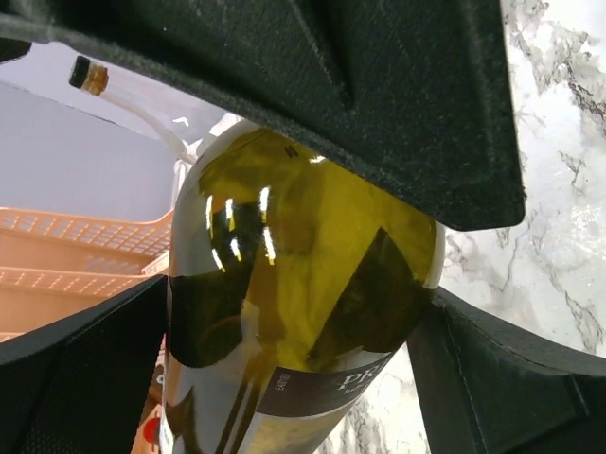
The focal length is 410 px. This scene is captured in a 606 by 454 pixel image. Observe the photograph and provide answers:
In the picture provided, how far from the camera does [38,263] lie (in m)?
0.61

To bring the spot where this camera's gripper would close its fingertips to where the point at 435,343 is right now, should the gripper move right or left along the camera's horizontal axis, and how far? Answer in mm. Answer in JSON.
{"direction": "right", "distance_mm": 43}

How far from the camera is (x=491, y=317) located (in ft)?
0.33

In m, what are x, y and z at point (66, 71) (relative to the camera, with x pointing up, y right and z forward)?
(0.254, -0.386, 0.668)

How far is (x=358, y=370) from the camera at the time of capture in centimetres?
10.3

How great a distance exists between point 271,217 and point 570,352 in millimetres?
66

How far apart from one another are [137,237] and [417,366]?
1.899ft

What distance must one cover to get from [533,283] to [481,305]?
3.9 cm

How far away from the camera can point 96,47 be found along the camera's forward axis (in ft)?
0.21

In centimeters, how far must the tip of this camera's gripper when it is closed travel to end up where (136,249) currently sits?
58.2

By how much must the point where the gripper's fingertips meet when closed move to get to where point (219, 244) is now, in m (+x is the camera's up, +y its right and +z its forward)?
(0.016, -0.013, -0.052)

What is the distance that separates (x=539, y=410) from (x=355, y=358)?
0.144 ft

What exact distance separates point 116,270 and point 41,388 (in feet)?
2.17

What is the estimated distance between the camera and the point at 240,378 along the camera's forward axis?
0.10 meters

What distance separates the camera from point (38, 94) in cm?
70.9

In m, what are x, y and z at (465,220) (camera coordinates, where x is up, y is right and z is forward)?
(0.001, 0.029, 0.073)

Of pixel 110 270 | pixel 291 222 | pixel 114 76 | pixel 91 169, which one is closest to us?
pixel 291 222

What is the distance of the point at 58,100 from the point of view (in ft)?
2.39

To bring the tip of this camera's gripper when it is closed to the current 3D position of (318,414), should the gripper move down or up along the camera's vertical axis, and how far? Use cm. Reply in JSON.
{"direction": "down", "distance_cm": 3.2}

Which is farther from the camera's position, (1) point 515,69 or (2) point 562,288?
(1) point 515,69

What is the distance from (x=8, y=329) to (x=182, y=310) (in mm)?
597

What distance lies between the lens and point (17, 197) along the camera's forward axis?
0.65m

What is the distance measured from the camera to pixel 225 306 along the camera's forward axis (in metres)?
0.10

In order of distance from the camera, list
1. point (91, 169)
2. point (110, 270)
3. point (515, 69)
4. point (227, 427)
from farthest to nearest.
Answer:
point (91, 169), point (110, 270), point (515, 69), point (227, 427)

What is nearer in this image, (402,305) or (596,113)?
(402,305)

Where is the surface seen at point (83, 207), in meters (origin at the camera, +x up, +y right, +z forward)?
(0.034, -0.382, 0.712)
